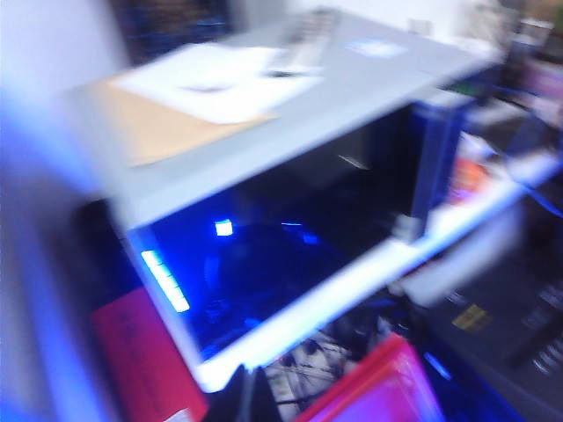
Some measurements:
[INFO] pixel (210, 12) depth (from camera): 0.73 m
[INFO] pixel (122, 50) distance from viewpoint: 0.68 m
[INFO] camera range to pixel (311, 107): 0.44 m
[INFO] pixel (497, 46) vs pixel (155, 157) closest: pixel (155, 157)
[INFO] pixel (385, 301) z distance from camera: 0.91 m
